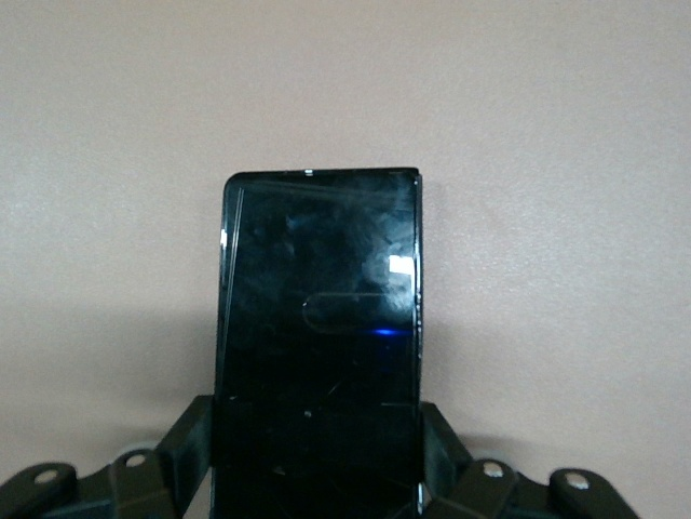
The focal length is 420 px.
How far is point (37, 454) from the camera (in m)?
0.16
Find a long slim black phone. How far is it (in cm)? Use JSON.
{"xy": [317, 391], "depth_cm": 13.1}
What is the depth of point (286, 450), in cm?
13.1
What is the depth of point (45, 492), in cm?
9.7
